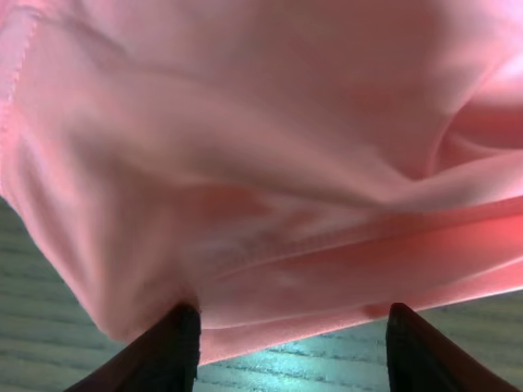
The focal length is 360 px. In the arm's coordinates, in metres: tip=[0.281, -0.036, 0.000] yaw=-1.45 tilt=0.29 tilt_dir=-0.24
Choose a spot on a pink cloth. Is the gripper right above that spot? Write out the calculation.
Pink cloth: pixel (289, 162)
Where the gripper would land: (281, 309)
Offset right in the picture ≈ 0.001 m
Offset up in the picture ≈ 0.042 m
Picture right, in the arm's axes = (cos(yaw), sin(yaw)) = (cos(-1.45), sin(-1.45)) = (0.121, -0.993)
Picture up, in the arm's axes = (-sin(yaw), cos(yaw)) = (0.993, 0.121)
Move = offset right × picture right + offset up × picture up = 0.001 × (0.121, -0.993) + 0.042 × (0.993, 0.121) = (0.042, 0.004) m
New position = tip + move = (0.281, -0.036) + (0.042, 0.004) = (0.323, -0.032) m
Distance to move = √(0.042² + 0.004²) = 0.042 m
Lined up (within 0.02 m)? 0.042 ≥ 0.02, so no
